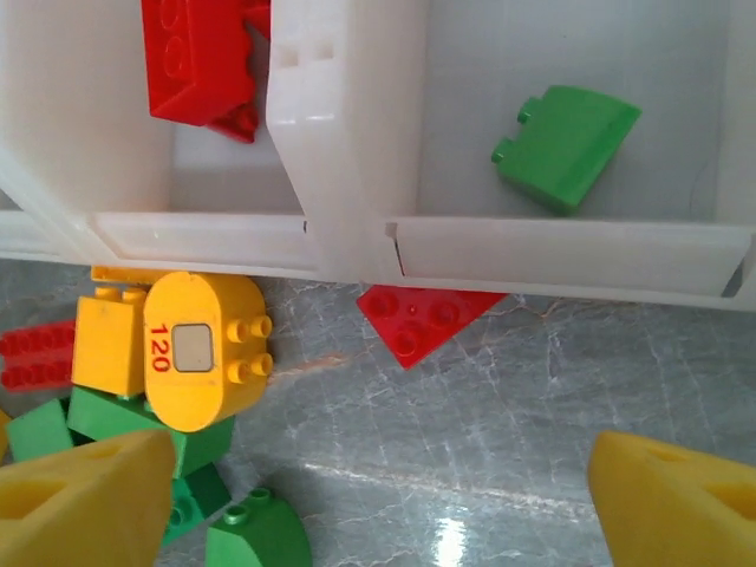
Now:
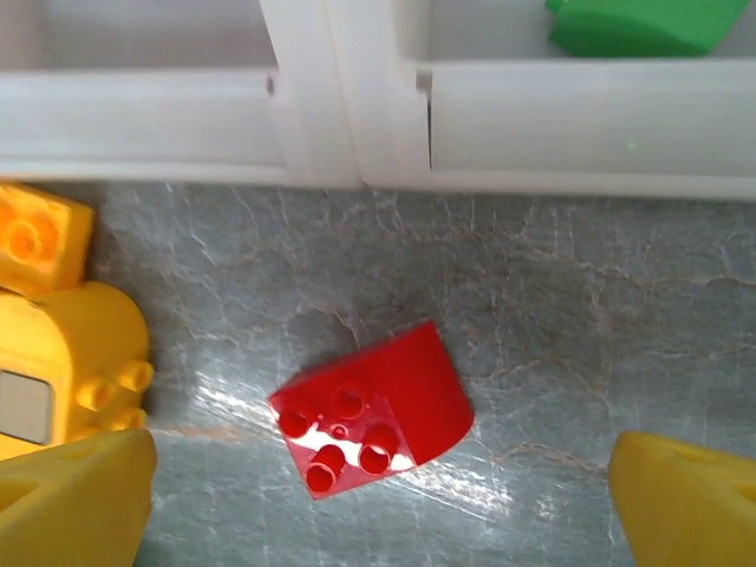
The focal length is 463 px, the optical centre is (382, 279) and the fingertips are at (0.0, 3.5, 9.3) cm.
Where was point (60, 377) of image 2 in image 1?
[214, 317]
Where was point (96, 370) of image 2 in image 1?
[236, 314]
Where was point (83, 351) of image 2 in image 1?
[226, 299]
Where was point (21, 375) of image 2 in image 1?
[190, 324]
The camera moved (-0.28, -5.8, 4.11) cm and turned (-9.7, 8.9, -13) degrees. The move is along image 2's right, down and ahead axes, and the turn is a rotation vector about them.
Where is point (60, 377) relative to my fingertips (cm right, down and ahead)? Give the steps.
Match in image 1: (214, 317)
Lens distortion: small
Corrected for the turn = (214, 317) rotated by (9.7, -8.9, 13) degrees = (130, 188)
Disparity in y = 188 - 377 = -189 px
Pixels from centre = 188 - 279 = -91 px
Depth = (focal length * move down - pixels from centre * move ahead) / disparity = (463 * (-5.8) - (-91) * 4.11) / (-189) = (-2685.4 - (-374.01)) / (-189) = -2311.39 / (-189) = 12.2 cm
Right of the camera = (x - centre x) * depth / focal length = (60 - 382) * 12.2 / 463 = -8.5 cm
Down from the camera = (y - centre y) * depth / focal length = (377 - 279) * 12.2 / 463 = 2.6 cm
Offset = (right, down, depth) - fingertips = (-8.5, 2.6, 12.2) - (0.0, 3.5, 9.3) = (-8.5, -0.9, 2.9) cm
Would closing now pinch that exact spot? no
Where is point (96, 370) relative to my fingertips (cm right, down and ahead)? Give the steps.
Match in image 1: (236, 314)
Lens distortion: small
Corrected for the turn = (236, 314) rotated by (9.7, -8.9, 13) degrees = (156, 191)
Disparity in y = 191 - 370 = -179 px
Pixels from centre = 191 - 279 = -88 px
Depth = (focal length * move down - pixels from centre * move ahead) / disparity = (463 * (-5.8) - (-88) * 4.11) / (-179) = (-2685.4 - (-361.68)) / (-179) = -2323.72 / (-179) = 13.0 cm
Right of the camera = (x - centre x) * depth / focal length = (96 - 382) * 13.0 / 463 = -8.0 cm
Down from the camera = (y - centre y) * depth / focal length = (370 - 279) * 13.0 / 463 = 2.6 cm
Offset = (right, down, depth) - fingertips = (-8.0, 2.6, 13.0) - (0.0, 3.5, 9.3) = (-8.0, -0.9, 3.7) cm
Would closing now pinch that exact spot? no
